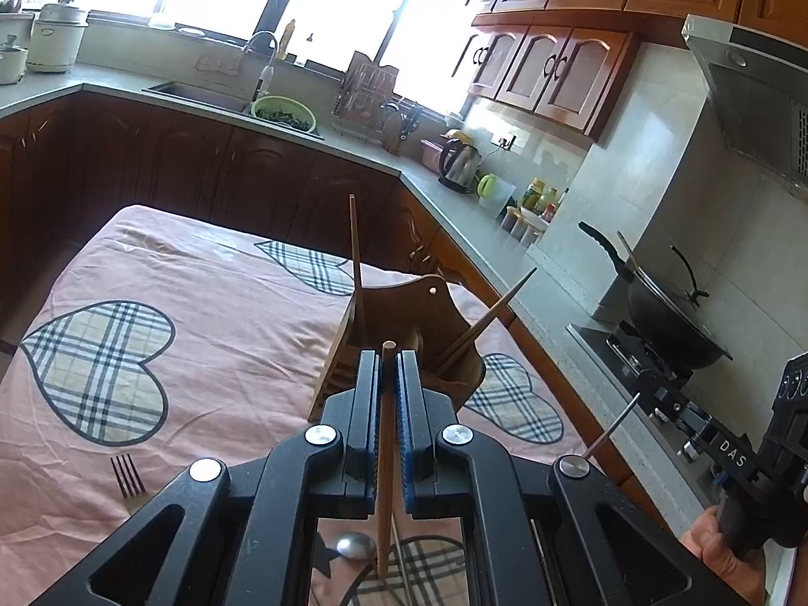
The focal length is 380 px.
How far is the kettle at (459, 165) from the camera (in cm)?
183.8
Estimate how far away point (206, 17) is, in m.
1.552
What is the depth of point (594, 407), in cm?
57.2
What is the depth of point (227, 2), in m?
1.545
